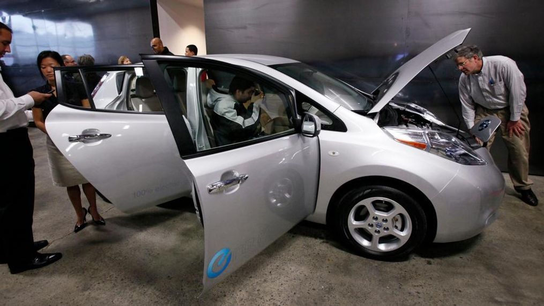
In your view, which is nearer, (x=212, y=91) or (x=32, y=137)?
(x=212, y=91)

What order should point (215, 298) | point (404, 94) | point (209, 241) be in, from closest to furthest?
point (209, 241) → point (215, 298) → point (404, 94)

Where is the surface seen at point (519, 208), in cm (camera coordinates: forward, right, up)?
(298, 246, -55)

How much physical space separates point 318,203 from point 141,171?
1349 millimetres

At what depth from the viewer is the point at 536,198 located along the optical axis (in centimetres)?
310

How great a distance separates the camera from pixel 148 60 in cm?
144

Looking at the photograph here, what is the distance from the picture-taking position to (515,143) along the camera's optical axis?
3.04m

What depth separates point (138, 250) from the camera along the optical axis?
7.84ft

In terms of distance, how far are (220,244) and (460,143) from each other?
1.81 metres

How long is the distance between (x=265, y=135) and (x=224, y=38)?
4098 mm

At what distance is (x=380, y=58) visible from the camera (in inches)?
168

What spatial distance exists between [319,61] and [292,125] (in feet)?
9.93

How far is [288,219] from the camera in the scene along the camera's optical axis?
2.01 meters

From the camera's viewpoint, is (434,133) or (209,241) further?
(434,133)

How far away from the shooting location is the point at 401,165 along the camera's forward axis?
1910mm

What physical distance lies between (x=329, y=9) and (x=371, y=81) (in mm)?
1242

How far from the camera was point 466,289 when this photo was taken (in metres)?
1.90

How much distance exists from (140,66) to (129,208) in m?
1.08

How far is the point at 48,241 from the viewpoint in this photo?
2.54 m

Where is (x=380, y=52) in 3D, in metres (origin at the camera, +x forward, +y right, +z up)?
(4.25, 1.54, 1.43)

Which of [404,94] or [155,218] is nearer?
[155,218]

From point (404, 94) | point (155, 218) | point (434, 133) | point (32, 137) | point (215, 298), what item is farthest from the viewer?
point (32, 137)

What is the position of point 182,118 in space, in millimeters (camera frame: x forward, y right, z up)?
(1471, -438, 171)
